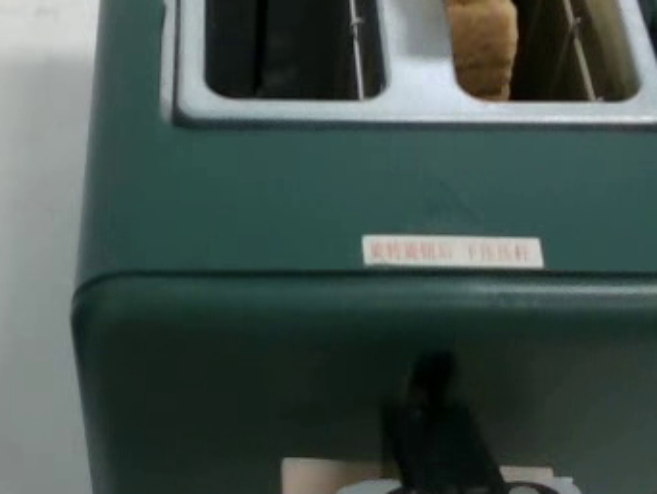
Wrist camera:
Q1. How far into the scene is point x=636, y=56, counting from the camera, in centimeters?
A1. 23.1 cm

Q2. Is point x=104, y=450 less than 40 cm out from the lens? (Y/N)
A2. Y

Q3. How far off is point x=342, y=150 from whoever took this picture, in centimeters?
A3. 21.1 cm

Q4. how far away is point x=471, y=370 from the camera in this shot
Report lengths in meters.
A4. 0.199 m

